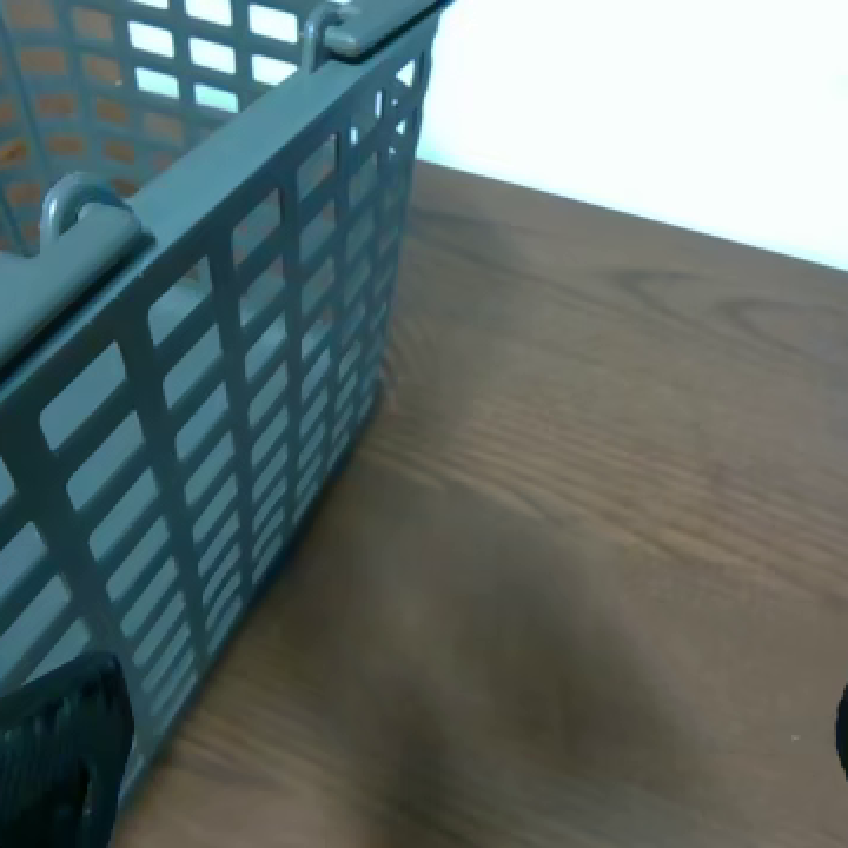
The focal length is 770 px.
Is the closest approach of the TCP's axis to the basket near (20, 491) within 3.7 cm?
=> No.
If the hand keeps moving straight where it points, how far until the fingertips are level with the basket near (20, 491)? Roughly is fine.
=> Approximately 6 cm.
